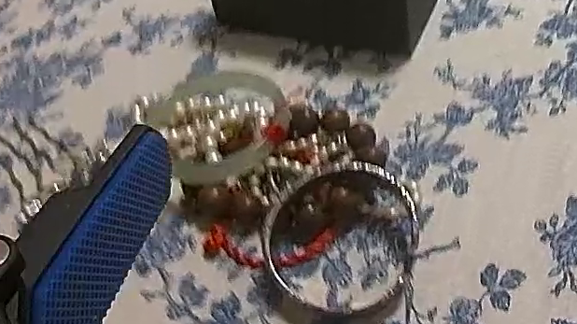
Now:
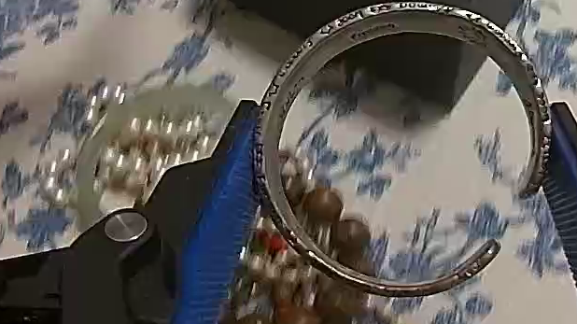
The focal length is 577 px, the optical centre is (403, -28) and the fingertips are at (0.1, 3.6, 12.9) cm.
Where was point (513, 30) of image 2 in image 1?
[443, 0]
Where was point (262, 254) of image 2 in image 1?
[299, 161]
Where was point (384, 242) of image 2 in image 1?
[386, 142]
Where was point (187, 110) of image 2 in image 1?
[217, 91]
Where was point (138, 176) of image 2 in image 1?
[194, 138]
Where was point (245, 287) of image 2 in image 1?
[291, 185]
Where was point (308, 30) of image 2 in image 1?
[292, 27]
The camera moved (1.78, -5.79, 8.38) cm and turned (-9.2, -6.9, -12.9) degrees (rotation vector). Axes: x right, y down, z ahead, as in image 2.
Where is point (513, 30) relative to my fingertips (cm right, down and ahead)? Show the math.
Match in image 1: (443, 0)
Lens distortion: small
With the camera's turn undone = (443, 0) rotated by (9.2, 6.9, 12.9) degrees = (517, -76)
Parallax in y = -76 - 30 = -106 px
Pixels from centre = -76 - (-28) = -48 px
Depth = (focal length × move down - pixels from centre × move ahead) / parallax = (577 × (-5.79) - (-48) × 8.38) / (-106) = (-3340.83 - (-402.24)) / (-106) = -2938.59 / (-106) = 27.7 cm
Right of the camera = (x - centre x) × depth / focal length = (513 - 403) × 27.7 / 577 = 5.3 cm
Down from the camera = (y - centre y) × depth / focal length = (30 - (-28)) × 27.7 / 577 = 2.8 cm
From the fingertips = (right, down, depth) - fingertips = (5.3, 2.8, 27.7) - (0.1, 3.6, 12.9) = (5.2, -0.8, 14.8) cm
Between the fingers? no
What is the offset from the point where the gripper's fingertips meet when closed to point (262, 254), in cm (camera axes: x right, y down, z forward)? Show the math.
Match in image 1: (299, 161)
Lens distortion: too large to triangulate
Depth ≈ 16.9 cm
Right of the camera ≈ -4.6 cm
Down from the camera ≈ 9.2 cm
From the fingertips = (right, down, depth) - fingertips = (-4.6, 9.2, 16.9) - (0.1, 3.6, 12.9) = (-4.7, 5.6, 4.0) cm
Between the fingers? no
